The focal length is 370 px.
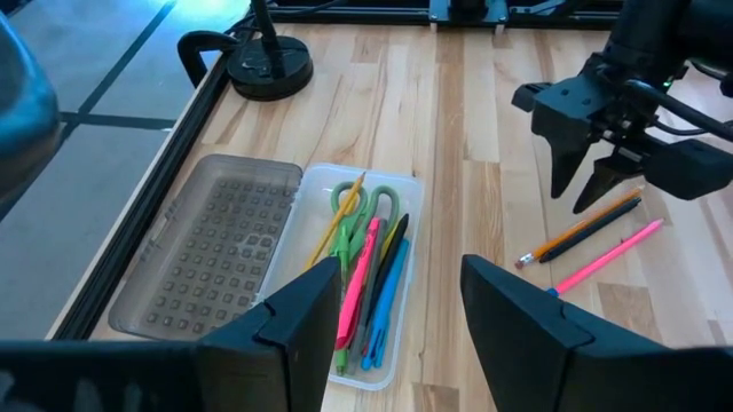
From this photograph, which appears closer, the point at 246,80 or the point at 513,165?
the point at 513,165

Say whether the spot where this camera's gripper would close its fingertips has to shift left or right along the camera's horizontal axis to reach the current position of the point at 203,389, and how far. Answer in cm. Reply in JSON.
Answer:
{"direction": "left", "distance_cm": 2.6}

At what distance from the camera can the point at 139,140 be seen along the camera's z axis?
67.75 inches

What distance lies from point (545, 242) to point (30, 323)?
1624mm

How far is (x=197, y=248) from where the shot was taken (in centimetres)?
40.7

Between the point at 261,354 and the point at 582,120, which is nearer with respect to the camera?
the point at 261,354

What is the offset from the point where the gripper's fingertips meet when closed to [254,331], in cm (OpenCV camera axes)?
(-3.0, 0.2, -4.6)

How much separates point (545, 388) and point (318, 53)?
2.044 feet

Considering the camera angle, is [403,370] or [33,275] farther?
[33,275]

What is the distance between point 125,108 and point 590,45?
205.4cm

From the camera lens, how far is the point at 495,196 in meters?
0.427

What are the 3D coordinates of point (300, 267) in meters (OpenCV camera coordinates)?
(-0.072, 0.061, 0.390)

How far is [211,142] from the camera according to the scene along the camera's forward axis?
19.82 inches

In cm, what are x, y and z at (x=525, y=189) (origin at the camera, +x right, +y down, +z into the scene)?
(18.2, -2.3, 43.1)

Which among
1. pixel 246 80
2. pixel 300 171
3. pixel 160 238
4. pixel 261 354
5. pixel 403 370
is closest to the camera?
pixel 261 354

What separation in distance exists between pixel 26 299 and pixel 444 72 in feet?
5.249

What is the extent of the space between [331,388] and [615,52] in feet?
1.181

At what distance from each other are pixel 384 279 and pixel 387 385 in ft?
0.304

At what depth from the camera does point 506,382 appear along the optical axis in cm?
7.9

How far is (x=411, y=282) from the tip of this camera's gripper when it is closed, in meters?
0.273

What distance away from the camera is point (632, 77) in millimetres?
278

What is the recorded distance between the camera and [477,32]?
0.611m

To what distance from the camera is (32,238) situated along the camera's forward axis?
1437 millimetres

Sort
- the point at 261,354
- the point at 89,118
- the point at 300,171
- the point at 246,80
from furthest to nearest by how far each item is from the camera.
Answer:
1. the point at 89,118
2. the point at 246,80
3. the point at 300,171
4. the point at 261,354

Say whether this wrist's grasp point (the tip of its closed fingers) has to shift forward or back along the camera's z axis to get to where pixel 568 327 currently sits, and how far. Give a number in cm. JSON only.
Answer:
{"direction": "back", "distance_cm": 4.5}

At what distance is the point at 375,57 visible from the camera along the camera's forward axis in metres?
0.590

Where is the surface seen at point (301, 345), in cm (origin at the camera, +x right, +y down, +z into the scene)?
(-1.2, 2.4, 6.7)
